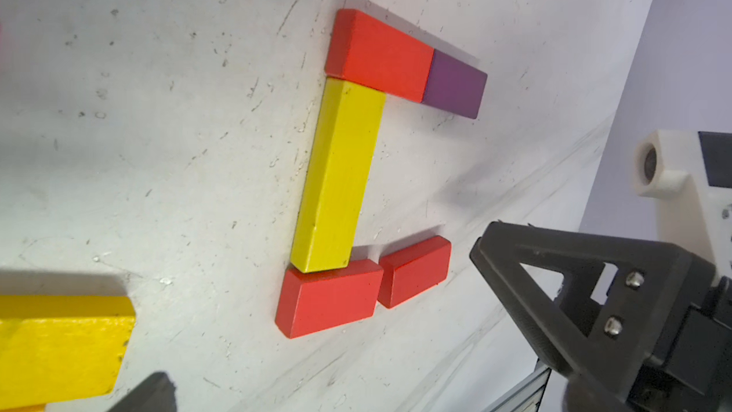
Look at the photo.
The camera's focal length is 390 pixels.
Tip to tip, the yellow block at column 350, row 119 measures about 8.9 cm.
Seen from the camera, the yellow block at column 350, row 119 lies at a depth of 18.6 cm.
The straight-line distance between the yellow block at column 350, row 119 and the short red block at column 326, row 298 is 8.9 cm.
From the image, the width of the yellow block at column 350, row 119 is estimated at 3.1 cm.
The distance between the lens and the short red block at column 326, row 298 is 20.6 cm.
